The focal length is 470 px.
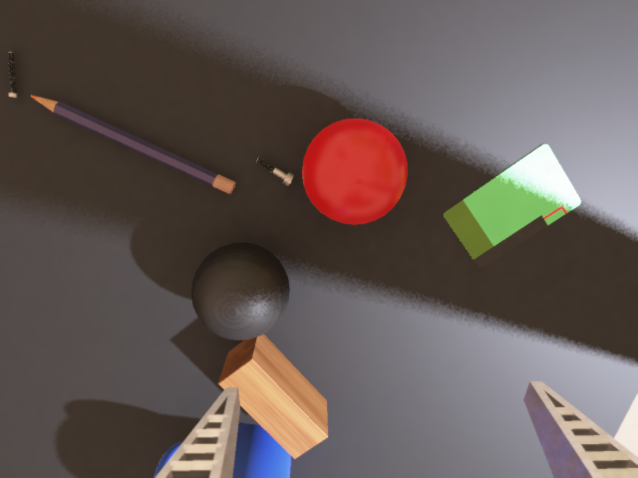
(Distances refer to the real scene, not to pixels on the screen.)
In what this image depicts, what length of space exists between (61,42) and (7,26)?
3.4 cm

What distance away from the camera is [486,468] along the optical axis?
412mm

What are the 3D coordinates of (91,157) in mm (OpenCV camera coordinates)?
(-160, -57, 328)

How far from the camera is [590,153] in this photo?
1.081ft

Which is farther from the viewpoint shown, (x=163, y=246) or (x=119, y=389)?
(x=119, y=389)

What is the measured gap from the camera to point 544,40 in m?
0.31

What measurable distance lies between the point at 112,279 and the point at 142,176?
85 mm

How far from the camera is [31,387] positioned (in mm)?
384

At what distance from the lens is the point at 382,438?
40.1cm

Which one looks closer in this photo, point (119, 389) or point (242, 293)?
point (242, 293)

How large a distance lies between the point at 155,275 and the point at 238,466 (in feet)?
0.51

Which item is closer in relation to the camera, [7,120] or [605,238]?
[7,120]

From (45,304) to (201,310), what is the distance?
0.492 feet

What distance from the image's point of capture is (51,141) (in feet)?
1.06

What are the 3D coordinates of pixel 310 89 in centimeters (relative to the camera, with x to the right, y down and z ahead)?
(-0.6, -10.1, 31.5)

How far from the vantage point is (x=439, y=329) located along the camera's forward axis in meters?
0.37

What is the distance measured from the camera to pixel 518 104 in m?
0.32
